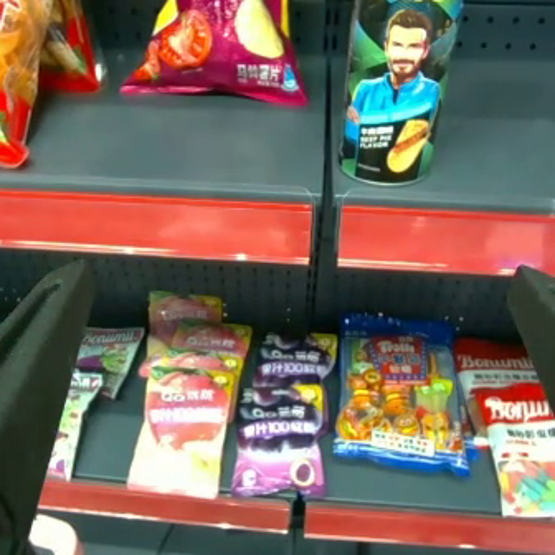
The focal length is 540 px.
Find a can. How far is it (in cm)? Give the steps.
Location: (405, 30)
Edges: (346, 83), (443, 95)
Size in pixels = √((443 - 346)² + (95 - 83)²) = 98 px
Real size ≈ 6.1 cm
Distance from the camera = focal length · real size / size in pixels = 540 · 6.1 / 98 = 33.6 cm
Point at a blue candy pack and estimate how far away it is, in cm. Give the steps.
Location: (398, 423)
Edges: (343, 390), (458, 397)
Size in pixels = √((458 - 343)² + (397 - 390)²) = 115 px
Real size ≈ 15.2 cm
Distance from the camera = focal length · real size / size in pixels = 540 · 15.2 / 115 = 71.4 cm
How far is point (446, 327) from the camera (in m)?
0.796
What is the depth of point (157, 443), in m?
0.676
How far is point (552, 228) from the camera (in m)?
0.338
